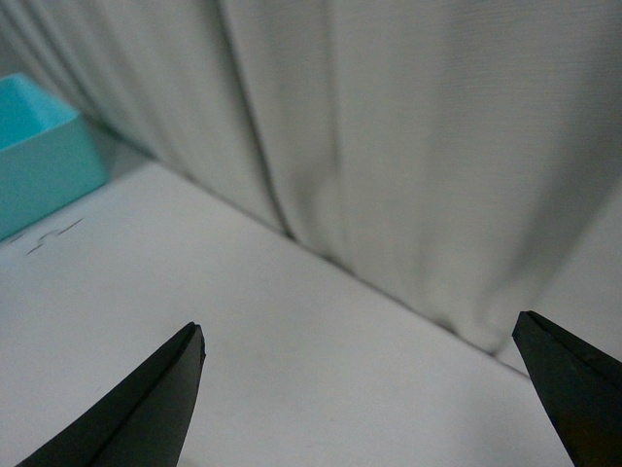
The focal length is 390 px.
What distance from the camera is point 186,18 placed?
0.893 ft

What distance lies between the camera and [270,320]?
38.2cm

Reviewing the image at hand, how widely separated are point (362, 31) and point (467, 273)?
0.536 ft

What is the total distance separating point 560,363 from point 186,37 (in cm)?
30.7

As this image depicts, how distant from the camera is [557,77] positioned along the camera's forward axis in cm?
14.8

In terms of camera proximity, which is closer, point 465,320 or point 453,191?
point 453,191

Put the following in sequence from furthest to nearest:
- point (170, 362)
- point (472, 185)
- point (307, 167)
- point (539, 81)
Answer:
1. point (307, 167)
2. point (472, 185)
3. point (539, 81)
4. point (170, 362)

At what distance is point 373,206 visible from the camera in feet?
0.91

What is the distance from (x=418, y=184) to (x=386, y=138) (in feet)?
0.11

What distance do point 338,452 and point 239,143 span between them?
0.27 m

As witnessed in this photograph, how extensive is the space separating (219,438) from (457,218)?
0.821 feet

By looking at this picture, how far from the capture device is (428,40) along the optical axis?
0.17 m

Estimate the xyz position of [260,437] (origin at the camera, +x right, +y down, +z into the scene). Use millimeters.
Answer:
(-40, 159, 307)

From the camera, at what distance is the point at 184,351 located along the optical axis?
8.7 cm

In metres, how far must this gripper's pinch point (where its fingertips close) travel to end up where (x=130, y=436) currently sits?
0.05

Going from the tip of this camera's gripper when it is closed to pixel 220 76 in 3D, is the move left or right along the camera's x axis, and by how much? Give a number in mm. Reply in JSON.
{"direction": "left", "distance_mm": 78}

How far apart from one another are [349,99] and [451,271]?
0.446 feet

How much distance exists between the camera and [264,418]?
317 millimetres

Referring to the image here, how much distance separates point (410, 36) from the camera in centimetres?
17.2

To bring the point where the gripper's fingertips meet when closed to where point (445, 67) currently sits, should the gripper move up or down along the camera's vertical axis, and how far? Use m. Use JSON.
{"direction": "up", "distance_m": 0.098}

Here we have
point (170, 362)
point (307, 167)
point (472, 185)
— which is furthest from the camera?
point (307, 167)

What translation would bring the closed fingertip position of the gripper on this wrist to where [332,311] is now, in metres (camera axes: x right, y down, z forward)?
(0.013, 0.049, 0.278)

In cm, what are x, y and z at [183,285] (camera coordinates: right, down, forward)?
(-14.2, 5.2, 42.8)

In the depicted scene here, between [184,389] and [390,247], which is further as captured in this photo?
[390,247]

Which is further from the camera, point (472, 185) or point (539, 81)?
point (472, 185)

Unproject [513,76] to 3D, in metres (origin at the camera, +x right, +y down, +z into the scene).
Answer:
(0.083, -0.067, 0.158)

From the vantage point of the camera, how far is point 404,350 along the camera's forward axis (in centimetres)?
34.2
